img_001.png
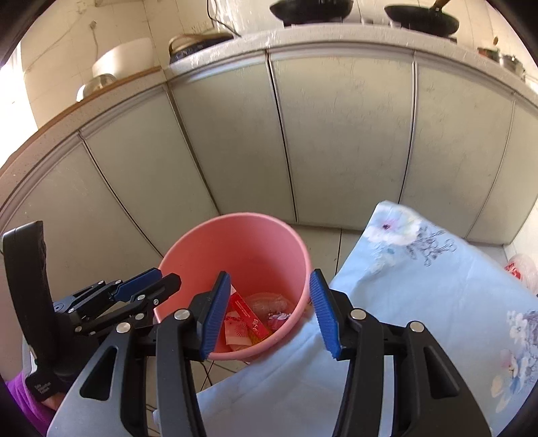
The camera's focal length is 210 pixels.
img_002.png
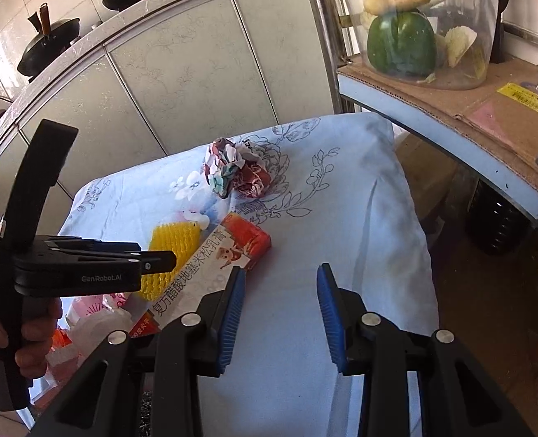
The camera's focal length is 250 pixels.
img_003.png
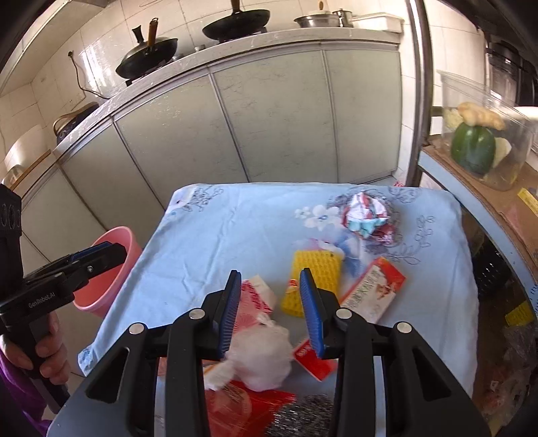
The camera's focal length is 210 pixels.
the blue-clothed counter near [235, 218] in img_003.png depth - 13.1 inches
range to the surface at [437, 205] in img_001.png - 22.4 inches
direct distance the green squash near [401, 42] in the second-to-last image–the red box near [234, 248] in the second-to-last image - 11.0 inches
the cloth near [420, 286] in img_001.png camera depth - 7.6 inches
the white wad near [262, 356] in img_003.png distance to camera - 5.4 inches
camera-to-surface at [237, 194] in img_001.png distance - 34.1 inches
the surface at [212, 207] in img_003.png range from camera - 14.3 inches
